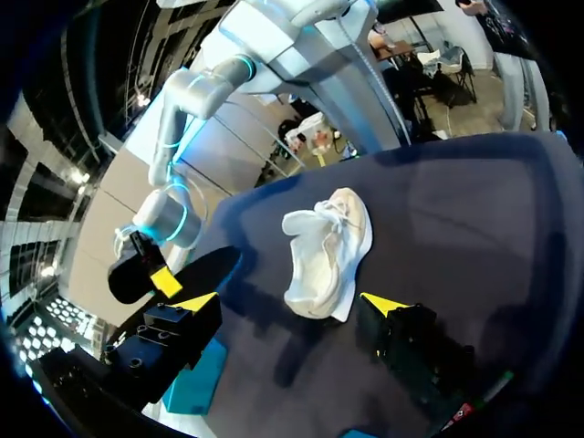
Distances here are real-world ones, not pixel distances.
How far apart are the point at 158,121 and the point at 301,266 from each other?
2.04m

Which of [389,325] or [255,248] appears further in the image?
[255,248]

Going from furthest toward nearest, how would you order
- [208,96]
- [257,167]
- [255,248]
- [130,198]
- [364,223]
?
[257,167], [130,198], [255,248], [208,96], [364,223]

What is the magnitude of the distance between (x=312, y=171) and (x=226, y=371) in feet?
2.31

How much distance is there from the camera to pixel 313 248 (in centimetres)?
37.4

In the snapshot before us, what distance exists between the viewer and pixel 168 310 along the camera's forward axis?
0.210ft

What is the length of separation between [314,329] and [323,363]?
76mm

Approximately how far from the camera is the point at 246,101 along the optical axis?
2341 mm

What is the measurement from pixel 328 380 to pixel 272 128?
118.55 inches

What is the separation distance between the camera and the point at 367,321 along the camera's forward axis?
8.8 cm

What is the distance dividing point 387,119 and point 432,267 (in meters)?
0.69

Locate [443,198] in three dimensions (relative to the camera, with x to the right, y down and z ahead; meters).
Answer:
(0.303, -0.049, 0.294)

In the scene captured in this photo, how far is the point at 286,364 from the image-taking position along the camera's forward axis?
0.33m

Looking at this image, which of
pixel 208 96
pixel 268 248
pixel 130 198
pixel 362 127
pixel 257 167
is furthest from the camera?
pixel 257 167

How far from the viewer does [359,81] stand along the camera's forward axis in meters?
0.54

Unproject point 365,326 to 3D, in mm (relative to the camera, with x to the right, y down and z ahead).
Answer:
(41, 57, 89)

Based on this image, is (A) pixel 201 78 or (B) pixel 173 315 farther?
(A) pixel 201 78

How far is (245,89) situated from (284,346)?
86.2 centimetres

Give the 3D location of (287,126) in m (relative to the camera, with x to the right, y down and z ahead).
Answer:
(-0.037, -1.403, 2.551)

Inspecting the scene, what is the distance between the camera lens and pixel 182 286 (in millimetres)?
190

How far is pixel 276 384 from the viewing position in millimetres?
314

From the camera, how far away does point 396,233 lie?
338 mm

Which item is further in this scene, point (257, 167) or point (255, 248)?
point (257, 167)
